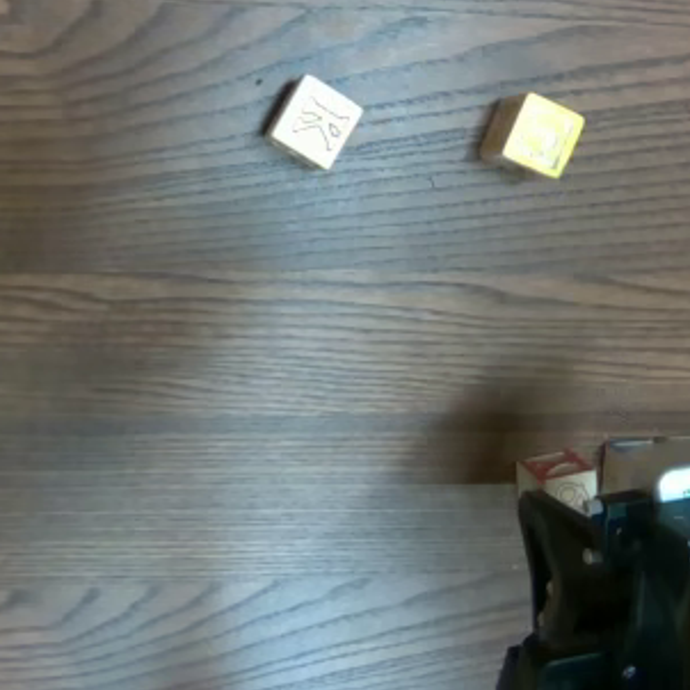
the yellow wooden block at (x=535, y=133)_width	3.8 cm
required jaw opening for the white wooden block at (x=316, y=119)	2.9 cm
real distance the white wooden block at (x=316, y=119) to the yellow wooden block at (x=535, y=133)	9.8 cm
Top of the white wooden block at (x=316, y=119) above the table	3.1 cm
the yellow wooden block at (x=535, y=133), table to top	3.1 cm
